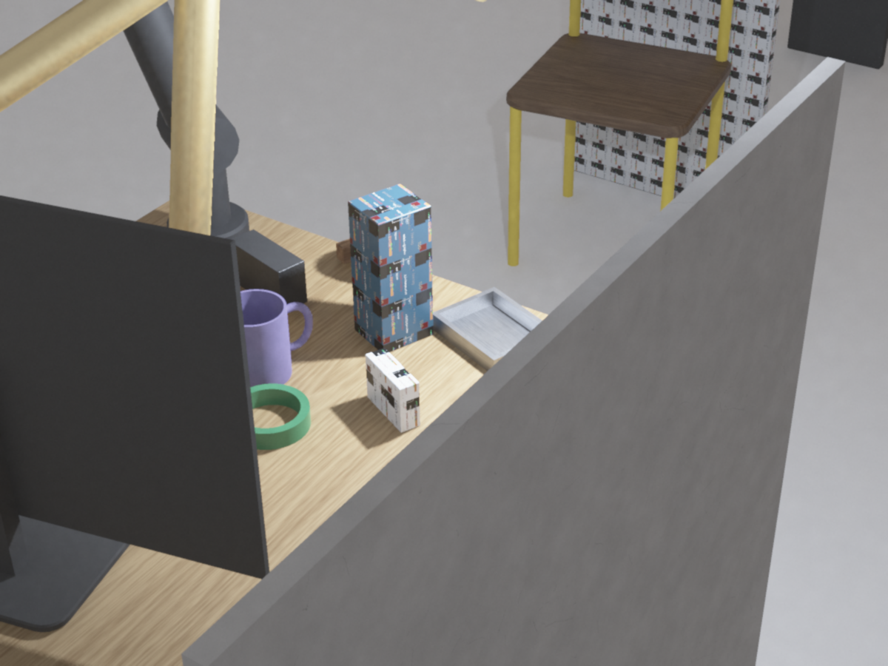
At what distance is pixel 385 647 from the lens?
3.594ft

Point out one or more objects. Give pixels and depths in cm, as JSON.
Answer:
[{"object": "block", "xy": [270, 267], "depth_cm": 196.9}, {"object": "tray", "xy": [485, 325], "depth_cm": 196.1}]

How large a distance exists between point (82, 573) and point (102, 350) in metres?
0.31

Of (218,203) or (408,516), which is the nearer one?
(408,516)

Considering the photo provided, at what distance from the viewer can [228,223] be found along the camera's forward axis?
2120 mm

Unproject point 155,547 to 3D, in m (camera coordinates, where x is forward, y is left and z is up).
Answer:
(1.513, 0.287, -0.213)

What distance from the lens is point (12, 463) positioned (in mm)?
1521

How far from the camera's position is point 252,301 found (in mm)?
1870

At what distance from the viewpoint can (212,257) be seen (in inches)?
50.35

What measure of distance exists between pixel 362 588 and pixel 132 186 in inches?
128.06

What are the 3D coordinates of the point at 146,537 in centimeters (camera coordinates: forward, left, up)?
(150.9, 29.5, -20.3)

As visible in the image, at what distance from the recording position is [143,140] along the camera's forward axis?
4.36m

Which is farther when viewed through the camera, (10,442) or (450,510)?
(10,442)

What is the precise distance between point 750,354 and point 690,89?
2013 mm

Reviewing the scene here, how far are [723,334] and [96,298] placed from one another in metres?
0.62

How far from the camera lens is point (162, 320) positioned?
1340mm

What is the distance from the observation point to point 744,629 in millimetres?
1985

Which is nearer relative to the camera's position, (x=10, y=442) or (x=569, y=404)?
(x=569, y=404)
